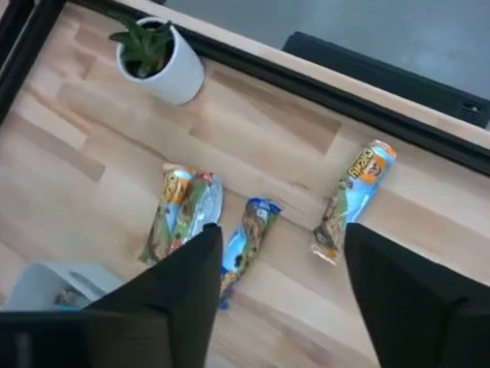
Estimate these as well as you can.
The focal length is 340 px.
Prompt: Tell the distance of the fingers tips to the plant. No need to be exact. Don't use digits.
Response: thirty-two centimetres

Prompt: What's the left-right, up-down, front-back correction to get the jaws on the white pot at 175,84? No need to be exact. Don't use digits.
Response: left eleven centimetres / up three centimetres / forward thirty centimetres

